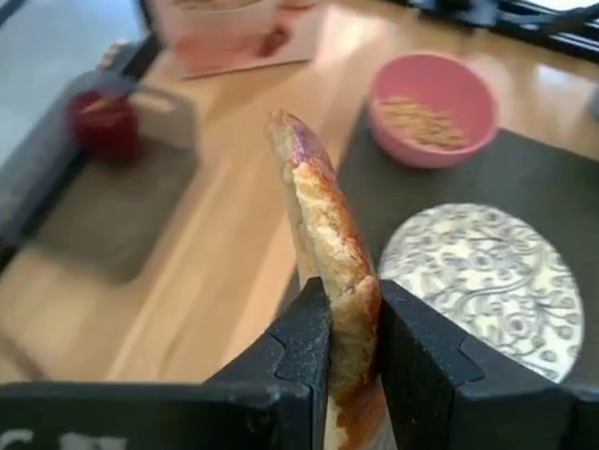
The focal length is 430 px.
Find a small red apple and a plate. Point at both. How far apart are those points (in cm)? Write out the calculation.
Small red apple: pixel (102, 115), depth ≈ 42.9 cm
Plate: pixel (472, 261), depth ≈ 46.8 cm
Difference across the image ≈ 41.5 cm
Depth difference = 46.8 - 42.9 = 3.9 cm
Total distance = √(difference across the image² + depth difference²) = √(41.5² + 3.9²) = 41.7 cm
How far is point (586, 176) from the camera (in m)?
0.545
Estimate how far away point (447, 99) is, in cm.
54.0
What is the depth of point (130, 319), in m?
0.417
